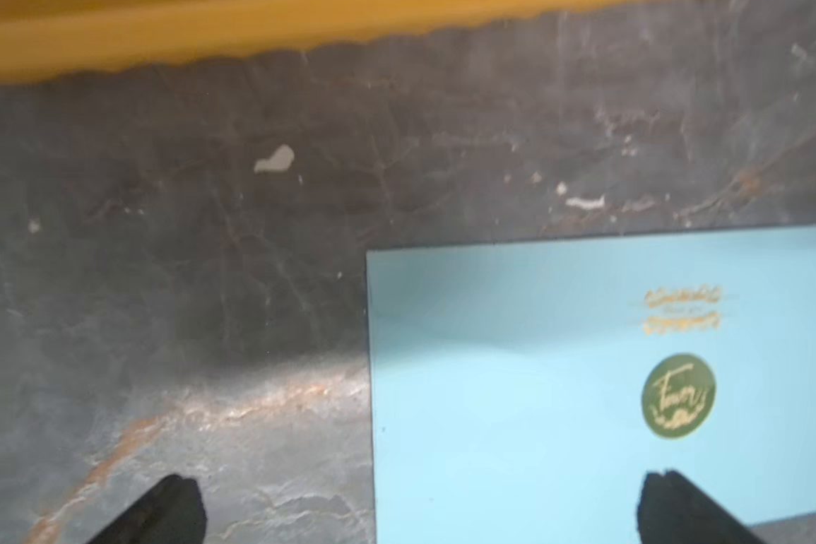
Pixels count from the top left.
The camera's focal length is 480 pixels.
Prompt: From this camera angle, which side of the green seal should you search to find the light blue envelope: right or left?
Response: left

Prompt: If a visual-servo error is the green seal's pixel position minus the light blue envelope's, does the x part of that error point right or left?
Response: right

